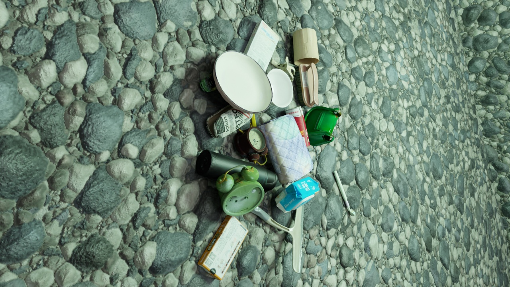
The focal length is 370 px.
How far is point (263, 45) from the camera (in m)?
1.11
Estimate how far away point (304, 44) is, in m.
1.21
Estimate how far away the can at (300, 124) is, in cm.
117.0
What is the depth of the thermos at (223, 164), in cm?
99.3
